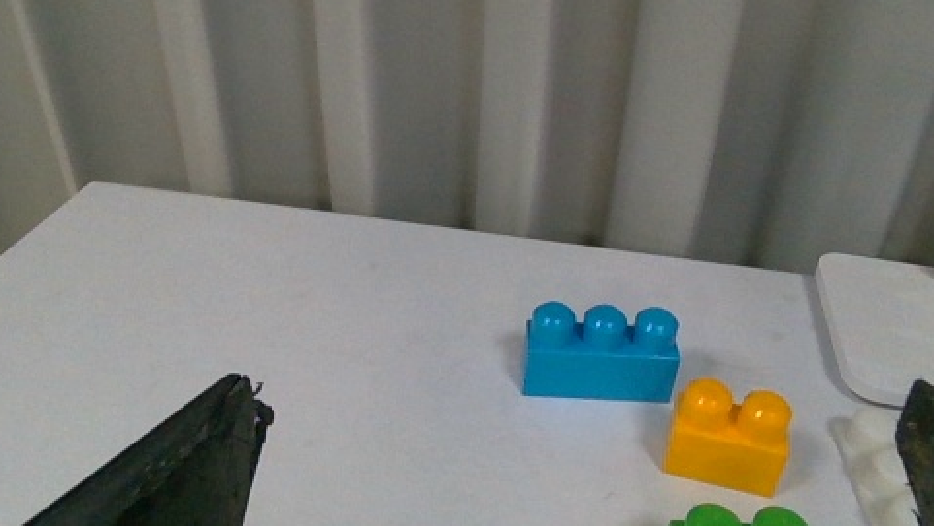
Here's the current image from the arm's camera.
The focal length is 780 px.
Question: After mirroring the image top-to-bottom, which would appear higher, the blue brick @ x=600, y=356 or the yellow block @ x=725, y=443?
(a) the blue brick
(b) the yellow block
Answer: (b) the yellow block

Question: Is it true that the yellow block @ x=725, y=443 is anywhere but the left half of the image?
(a) yes
(b) no
Answer: (a) yes

